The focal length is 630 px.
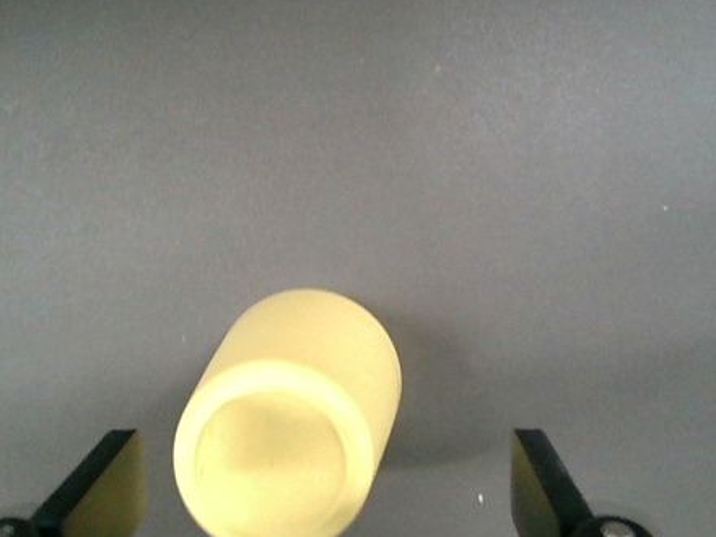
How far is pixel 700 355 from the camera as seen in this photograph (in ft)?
0.86

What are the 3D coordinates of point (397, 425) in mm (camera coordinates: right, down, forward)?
(16, 64, 263)

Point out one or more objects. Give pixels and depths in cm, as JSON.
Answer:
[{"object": "yellow cup", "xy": [292, 425], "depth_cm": 17.6}]

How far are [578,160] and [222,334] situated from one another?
16.2 centimetres

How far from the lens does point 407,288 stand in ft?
0.85

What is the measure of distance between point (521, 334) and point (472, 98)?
9.8 centimetres

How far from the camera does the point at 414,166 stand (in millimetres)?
254

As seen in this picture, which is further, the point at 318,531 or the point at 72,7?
the point at 72,7

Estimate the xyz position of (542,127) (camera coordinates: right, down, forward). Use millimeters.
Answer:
(75, -57, 253)

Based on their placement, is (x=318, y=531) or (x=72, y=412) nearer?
(x=318, y=531)

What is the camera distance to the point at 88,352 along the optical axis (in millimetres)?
260

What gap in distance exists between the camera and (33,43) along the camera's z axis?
0.25m

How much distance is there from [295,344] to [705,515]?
19.6 cm

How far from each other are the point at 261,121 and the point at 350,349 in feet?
0.34

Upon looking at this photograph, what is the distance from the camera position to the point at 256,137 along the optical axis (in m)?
0.25

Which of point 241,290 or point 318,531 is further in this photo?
point 241,290

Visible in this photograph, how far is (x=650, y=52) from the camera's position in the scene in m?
0.25

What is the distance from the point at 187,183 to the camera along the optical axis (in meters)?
0.25
